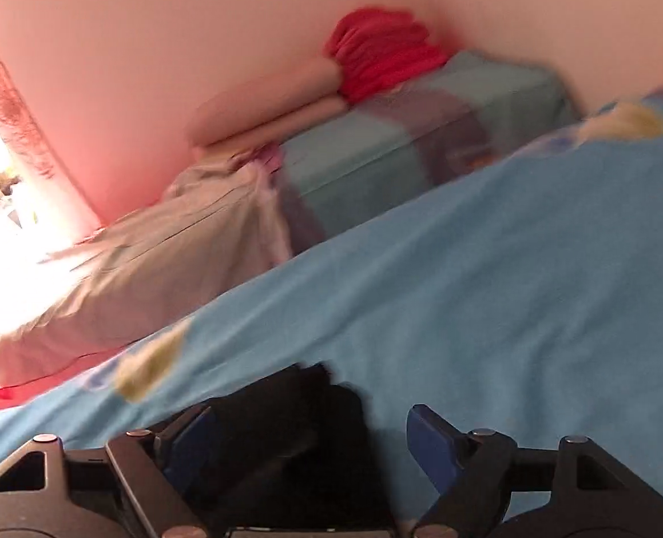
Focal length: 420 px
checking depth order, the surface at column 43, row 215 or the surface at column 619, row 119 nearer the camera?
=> The surface at column 619, row 119
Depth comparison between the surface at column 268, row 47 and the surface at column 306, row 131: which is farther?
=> The surface at column 268, row 47
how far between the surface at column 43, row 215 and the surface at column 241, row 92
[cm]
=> 98 cm
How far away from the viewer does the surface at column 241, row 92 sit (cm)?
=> 115 cm
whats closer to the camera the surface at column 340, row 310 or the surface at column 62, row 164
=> The surface at column 340, row 310
